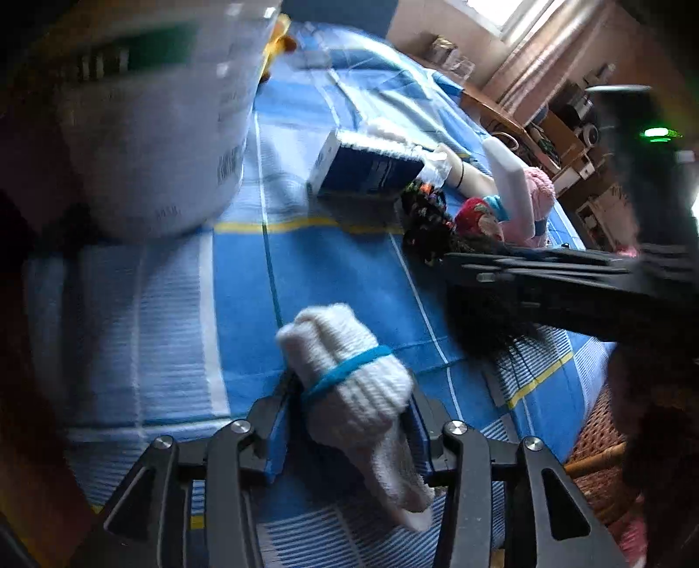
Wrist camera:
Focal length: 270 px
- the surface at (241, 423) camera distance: 78 millimetres
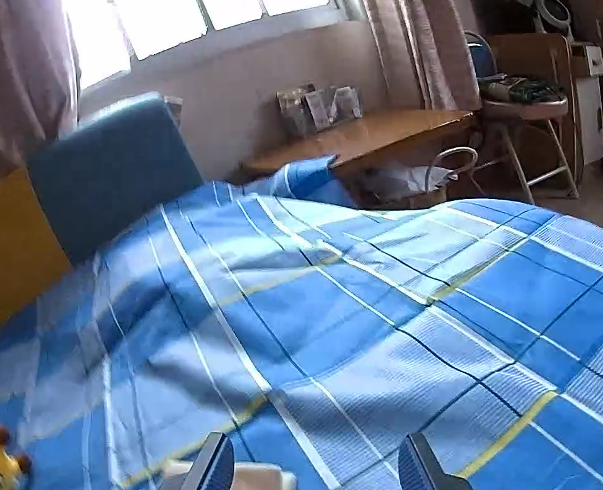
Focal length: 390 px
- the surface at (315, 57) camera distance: 1315 millimetres
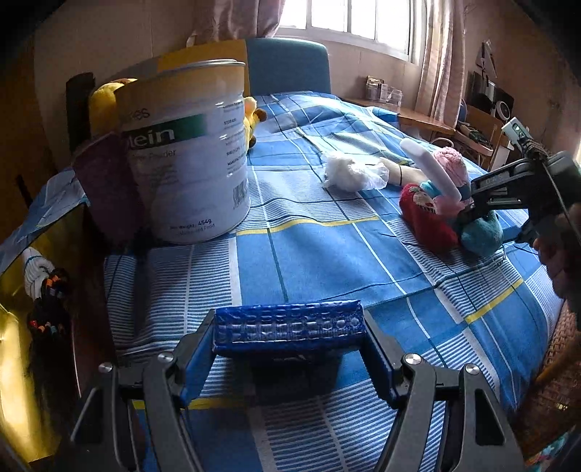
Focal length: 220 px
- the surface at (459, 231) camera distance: 208 millimetres
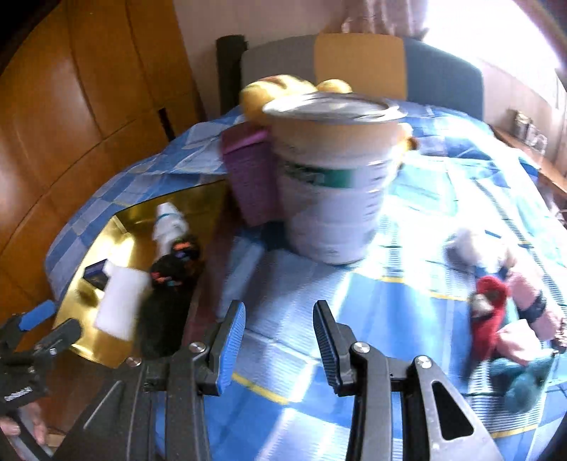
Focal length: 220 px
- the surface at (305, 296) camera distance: 222 millimetres
